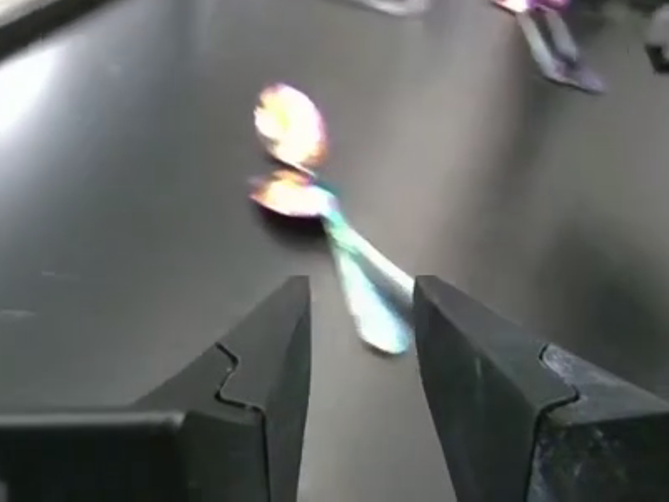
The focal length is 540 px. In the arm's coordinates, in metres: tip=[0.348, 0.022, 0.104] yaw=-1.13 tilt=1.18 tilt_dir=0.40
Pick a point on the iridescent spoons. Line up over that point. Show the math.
Iridescent spoons: at (296, 152)
Going straight down, the gripper lands at: (316, 498)
Gap right in the picture ~ -0.012 m
Gap up in the picture ~ 0.174 m
Picture right, in the arm's axes = (cos(yaw), sin(yaw)) = (cos(-1.13), sin(-1.13)) = (0.427, -0.904)
Picture up, in the arm's axes = (-sin(yaw), cos(yaw)) = (0.904, 0.427)
Move = gap right * picture right + gap up * picture up = -0.012 * (0.427, -0.904) + 0.174 * (0.904, 0.427) = (0.152, 0.085) m
New position = tip + move = (0.348, 0.022) + (0.152, 0.085) = (0.500, 0.107) m
Distance to move = sqrt(0.152**2 + 0.085**2) = 0.174 m
Lined up before moving (within 0.02 m)? 0.174 >= 0.02, so no
